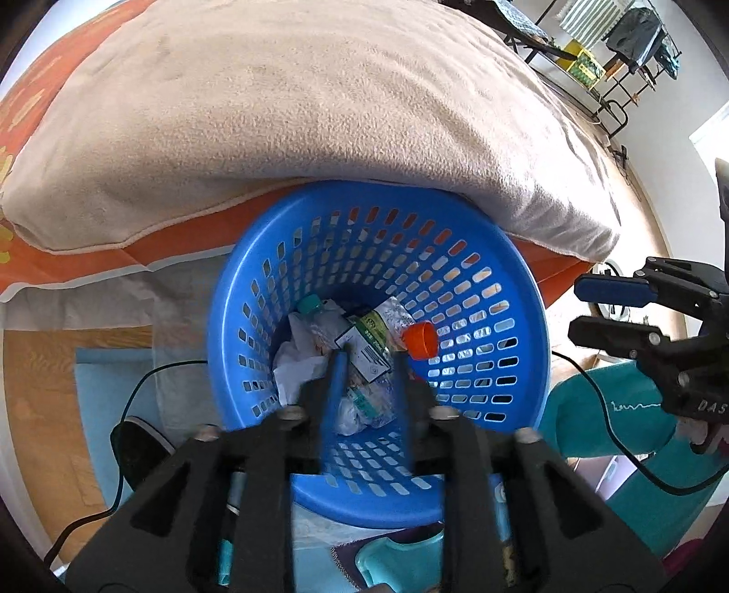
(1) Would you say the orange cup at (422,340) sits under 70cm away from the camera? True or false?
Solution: true
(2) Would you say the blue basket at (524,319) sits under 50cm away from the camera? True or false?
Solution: true
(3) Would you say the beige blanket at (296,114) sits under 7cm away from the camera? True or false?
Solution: false
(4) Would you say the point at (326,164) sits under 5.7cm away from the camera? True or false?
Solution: false
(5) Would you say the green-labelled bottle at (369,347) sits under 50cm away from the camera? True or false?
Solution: true
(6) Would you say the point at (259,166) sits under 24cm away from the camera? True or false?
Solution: true
